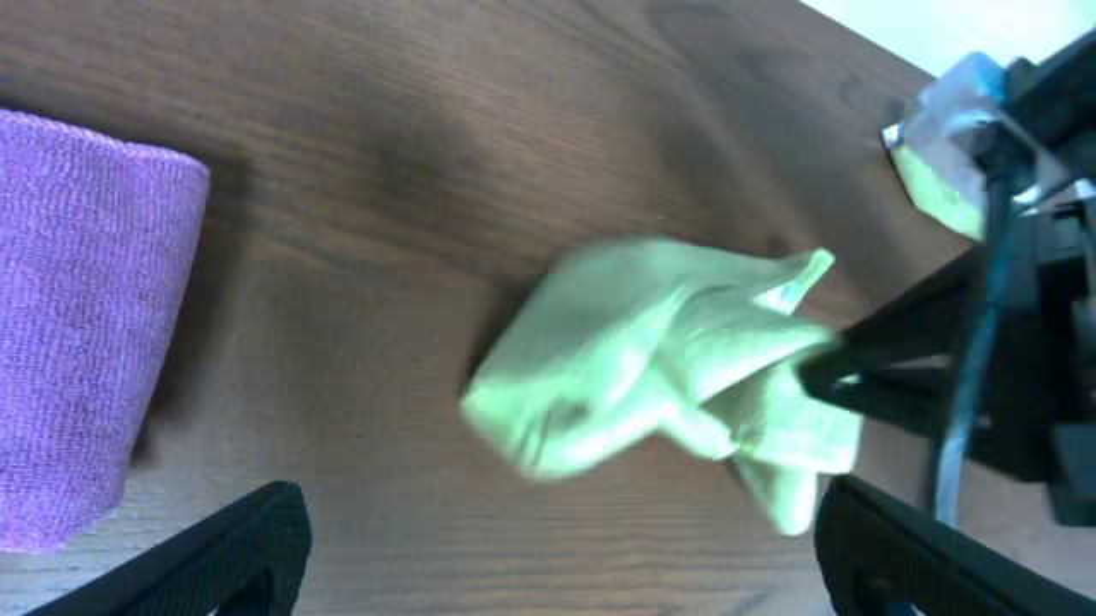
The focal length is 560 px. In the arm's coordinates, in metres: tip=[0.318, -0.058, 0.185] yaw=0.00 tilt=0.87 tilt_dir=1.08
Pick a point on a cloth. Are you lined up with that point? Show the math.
Cloth: pixel (100, 195)
Going straight down, the gripper lands at: (341, 481)
Error right in the image ~ -0.094 m
Error up in the image ~ 0.082 m
Image right, in the arm's axes = (cos(yaw), sin(yaw)) = (cos(0.00), sin(0.00)) = (1.000, 0.000)
Image up, in the arm's axes = (-sin(yaw), cos(yaw)) = (0.000, 1.000)
Move = error right * image right + error up * image up = -0.094 * (1.000, 0.000) + 0.082 * (0.000, 1.000) = (-0.094, 0.082) m
Goal = tip + move = (0.318, -0.058) + (-0.094, 0.082) = (0.224, 0.024) m
Distance to move = sqrt((-0.094)**2 + 0.082**2) = 0.125 m
Lined up (within 0.02 m)? 0.125 >= 0.02, so no
